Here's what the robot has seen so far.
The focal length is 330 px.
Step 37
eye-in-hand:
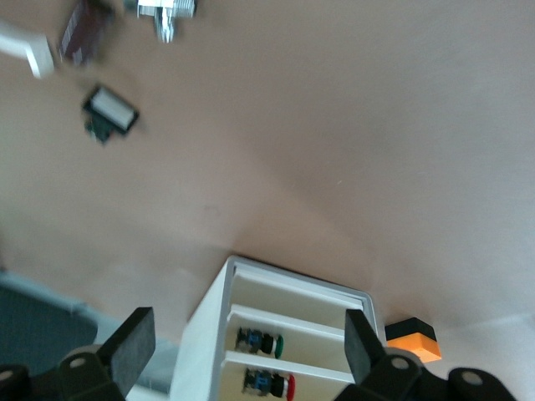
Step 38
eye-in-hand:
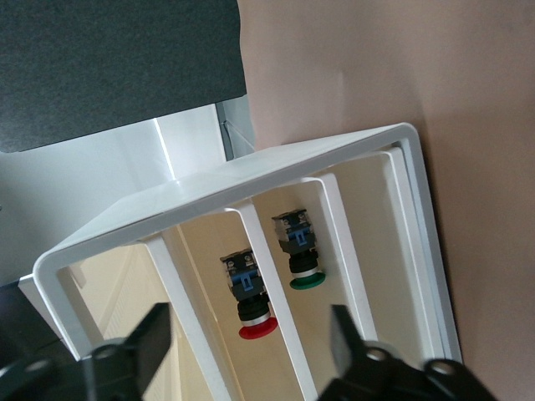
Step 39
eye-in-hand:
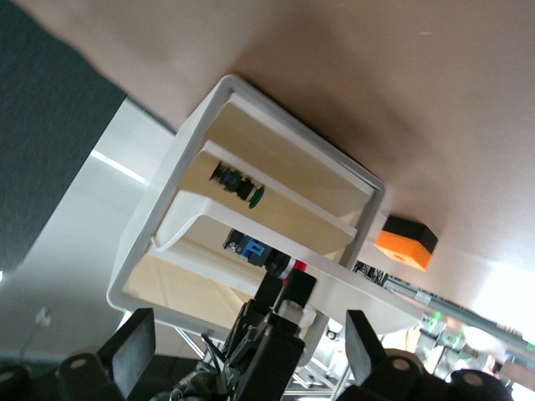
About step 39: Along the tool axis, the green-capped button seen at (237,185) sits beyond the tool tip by 12in.
